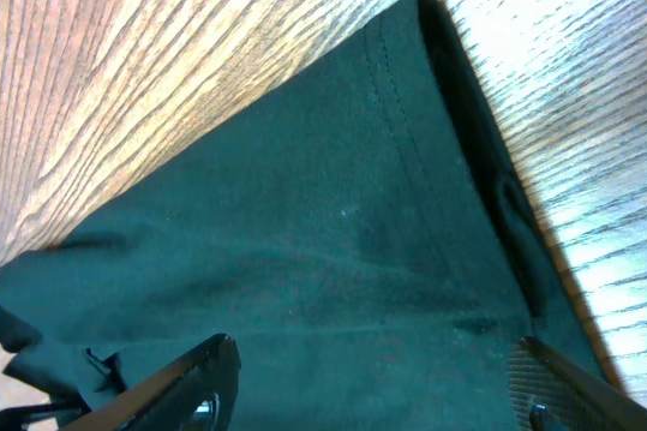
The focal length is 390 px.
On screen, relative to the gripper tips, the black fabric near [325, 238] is higher.
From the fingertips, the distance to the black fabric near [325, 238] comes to 82 mm.
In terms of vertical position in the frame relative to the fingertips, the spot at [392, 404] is further down.
